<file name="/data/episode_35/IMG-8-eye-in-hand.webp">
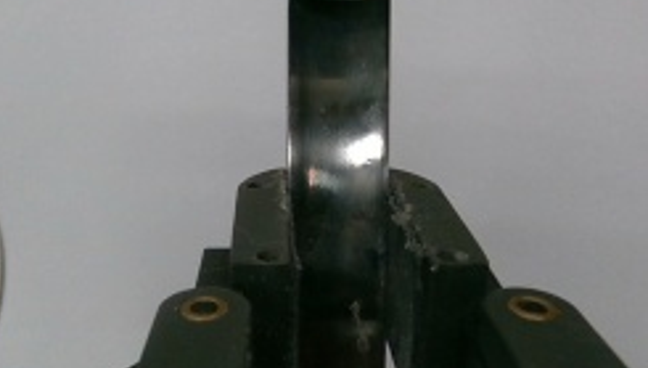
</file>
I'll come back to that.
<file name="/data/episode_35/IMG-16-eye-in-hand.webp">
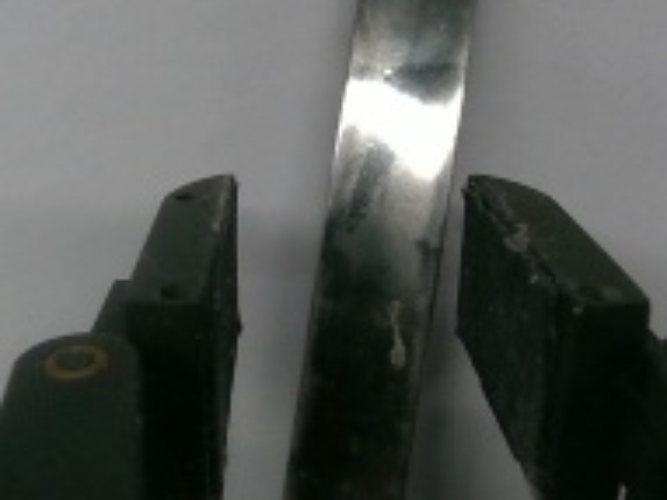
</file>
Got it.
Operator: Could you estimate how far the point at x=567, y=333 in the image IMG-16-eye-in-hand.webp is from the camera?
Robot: 70 millimeters
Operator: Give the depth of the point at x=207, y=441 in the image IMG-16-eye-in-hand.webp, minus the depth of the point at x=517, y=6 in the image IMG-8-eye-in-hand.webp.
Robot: -161 millimeters
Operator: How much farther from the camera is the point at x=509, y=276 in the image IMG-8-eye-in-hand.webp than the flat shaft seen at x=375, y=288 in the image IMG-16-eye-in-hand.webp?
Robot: 88 millimeters
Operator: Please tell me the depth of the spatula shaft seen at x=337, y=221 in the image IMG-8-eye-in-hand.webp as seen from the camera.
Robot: 89 millimeters
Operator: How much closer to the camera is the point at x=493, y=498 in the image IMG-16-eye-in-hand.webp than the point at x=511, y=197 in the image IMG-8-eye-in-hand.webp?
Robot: 76 millimeters
